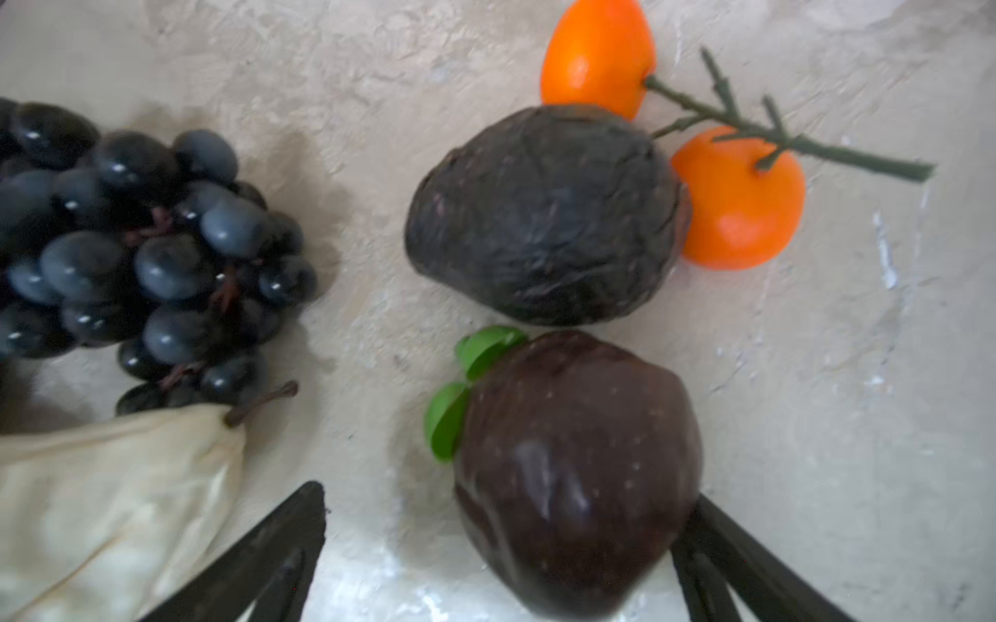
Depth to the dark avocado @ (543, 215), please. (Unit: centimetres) 8 centimeters.
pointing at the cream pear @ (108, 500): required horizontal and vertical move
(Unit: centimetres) 9 centimeters to the left, then 1 centimeter up.
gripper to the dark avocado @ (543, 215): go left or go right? Right.
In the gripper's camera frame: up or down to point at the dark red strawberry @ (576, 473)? Up.
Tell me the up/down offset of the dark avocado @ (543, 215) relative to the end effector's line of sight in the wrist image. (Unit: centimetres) 7 centimeters up.
